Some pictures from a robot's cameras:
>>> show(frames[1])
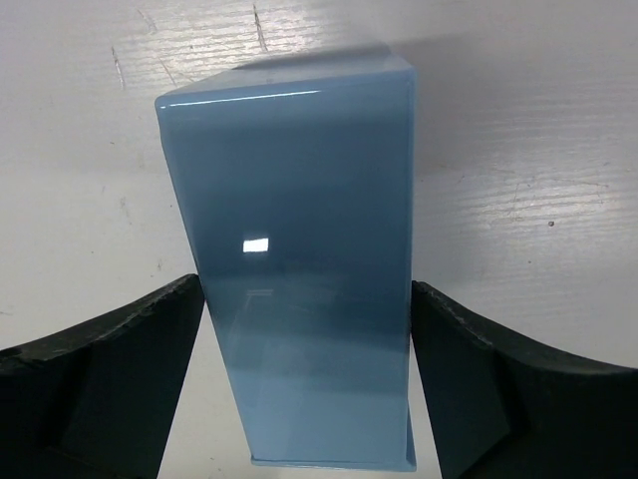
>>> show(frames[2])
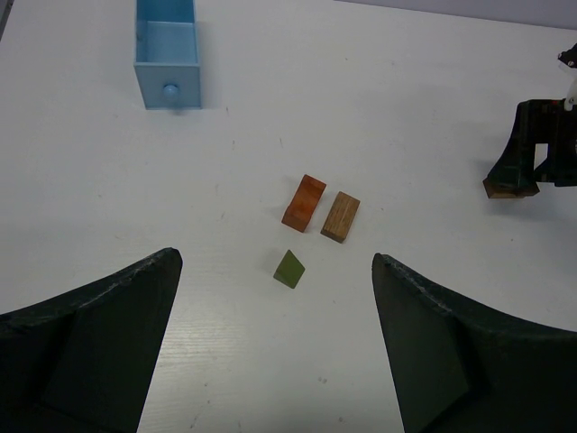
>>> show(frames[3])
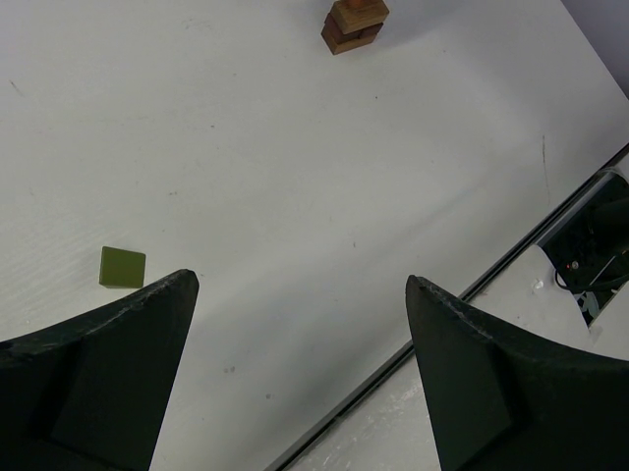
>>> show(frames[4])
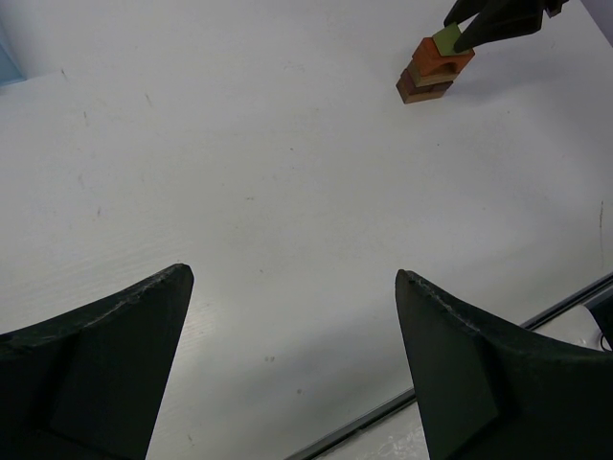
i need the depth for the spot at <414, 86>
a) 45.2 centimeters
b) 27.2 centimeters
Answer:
a
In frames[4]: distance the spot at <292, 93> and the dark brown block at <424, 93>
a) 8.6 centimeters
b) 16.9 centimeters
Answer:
b
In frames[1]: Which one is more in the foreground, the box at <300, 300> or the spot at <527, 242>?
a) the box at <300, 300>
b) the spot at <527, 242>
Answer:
a
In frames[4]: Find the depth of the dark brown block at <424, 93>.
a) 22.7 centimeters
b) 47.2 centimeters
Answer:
b
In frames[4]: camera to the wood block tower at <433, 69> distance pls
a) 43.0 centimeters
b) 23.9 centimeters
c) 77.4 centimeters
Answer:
a
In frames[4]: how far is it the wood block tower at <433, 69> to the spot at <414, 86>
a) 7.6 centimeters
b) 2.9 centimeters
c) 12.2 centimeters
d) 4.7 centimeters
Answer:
b
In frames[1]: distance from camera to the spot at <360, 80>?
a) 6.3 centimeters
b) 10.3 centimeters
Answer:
b
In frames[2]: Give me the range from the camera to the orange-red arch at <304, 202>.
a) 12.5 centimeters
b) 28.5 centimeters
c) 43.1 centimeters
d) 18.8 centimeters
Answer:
c
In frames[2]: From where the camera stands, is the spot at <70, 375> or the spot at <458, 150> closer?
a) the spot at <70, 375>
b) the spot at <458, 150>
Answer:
a
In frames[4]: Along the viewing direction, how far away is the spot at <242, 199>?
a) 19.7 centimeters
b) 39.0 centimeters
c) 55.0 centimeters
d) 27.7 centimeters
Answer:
b
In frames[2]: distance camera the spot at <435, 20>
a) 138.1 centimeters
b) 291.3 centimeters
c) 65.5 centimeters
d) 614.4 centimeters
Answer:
c
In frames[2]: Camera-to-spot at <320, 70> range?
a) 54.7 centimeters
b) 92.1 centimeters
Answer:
a
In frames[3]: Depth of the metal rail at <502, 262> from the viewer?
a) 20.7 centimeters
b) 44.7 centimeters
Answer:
b
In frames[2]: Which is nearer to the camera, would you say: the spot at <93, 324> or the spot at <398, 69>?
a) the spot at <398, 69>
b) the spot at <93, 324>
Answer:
b
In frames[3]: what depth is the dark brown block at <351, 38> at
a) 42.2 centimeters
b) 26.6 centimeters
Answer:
a
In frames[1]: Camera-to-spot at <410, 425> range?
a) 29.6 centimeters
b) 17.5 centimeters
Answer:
b
